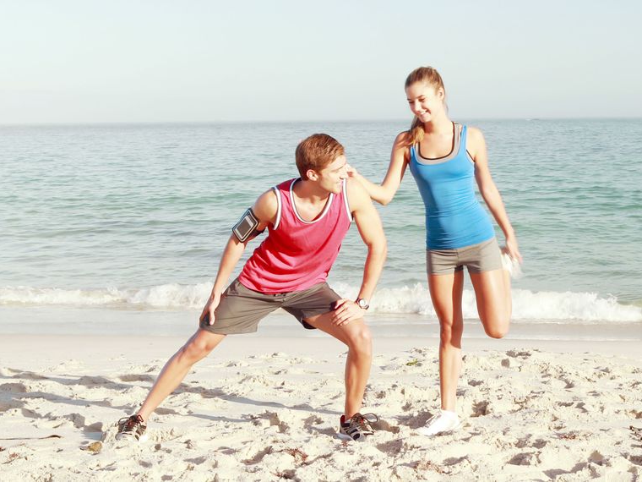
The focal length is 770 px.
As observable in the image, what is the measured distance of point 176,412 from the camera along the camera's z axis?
4883mm

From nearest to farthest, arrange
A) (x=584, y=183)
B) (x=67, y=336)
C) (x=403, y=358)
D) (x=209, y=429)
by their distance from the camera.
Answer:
(x=209, y=429) → (x=403, y=358) → (x=67, y=336) → (x=584, y=183)

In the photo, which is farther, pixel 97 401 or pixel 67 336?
pixel 67 336

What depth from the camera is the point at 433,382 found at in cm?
561

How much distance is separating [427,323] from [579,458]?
496 centimetres

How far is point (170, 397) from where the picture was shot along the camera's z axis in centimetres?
527

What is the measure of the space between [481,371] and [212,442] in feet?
7.96

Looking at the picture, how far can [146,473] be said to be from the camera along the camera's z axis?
149 inches

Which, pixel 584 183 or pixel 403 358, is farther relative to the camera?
pixel 584 183

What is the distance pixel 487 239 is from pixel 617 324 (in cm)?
562

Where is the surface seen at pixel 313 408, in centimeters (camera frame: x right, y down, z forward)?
(-5, 108, 497)

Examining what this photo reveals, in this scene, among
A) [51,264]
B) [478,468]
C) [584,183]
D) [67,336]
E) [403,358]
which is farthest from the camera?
[584,183]

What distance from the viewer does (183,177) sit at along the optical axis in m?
26.5

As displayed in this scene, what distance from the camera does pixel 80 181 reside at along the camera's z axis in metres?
25.9

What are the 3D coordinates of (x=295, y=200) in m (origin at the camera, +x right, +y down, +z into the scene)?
(-0.13, -0.20, 3.87)

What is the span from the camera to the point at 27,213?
18.8m

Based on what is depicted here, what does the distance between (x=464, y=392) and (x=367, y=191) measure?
182cm

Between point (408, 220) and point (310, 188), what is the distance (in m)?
13.5

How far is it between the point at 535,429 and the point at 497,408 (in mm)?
488

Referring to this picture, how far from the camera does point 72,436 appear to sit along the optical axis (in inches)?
174

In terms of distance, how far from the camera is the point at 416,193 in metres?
21.2

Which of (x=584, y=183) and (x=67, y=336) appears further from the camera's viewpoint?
(x=584, y=183)

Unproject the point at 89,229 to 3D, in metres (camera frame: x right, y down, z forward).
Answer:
(-5.08, -0.25, 16.60)
